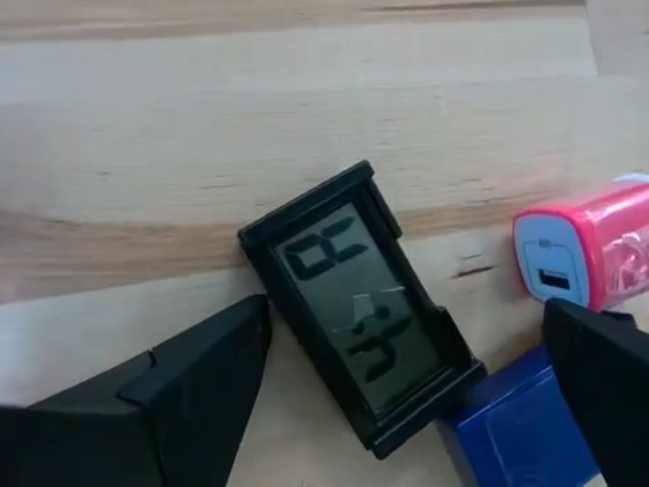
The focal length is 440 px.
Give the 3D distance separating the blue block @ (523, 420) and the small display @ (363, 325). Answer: 4.6 cm
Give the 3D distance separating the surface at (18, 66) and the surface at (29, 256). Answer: 4.1 cm
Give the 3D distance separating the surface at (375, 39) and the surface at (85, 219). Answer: 8.3 cm
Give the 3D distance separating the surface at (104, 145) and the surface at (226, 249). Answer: 3.5 cm
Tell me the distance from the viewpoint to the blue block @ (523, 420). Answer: 10.1 cm
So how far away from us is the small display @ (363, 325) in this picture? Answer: 10.1 cm
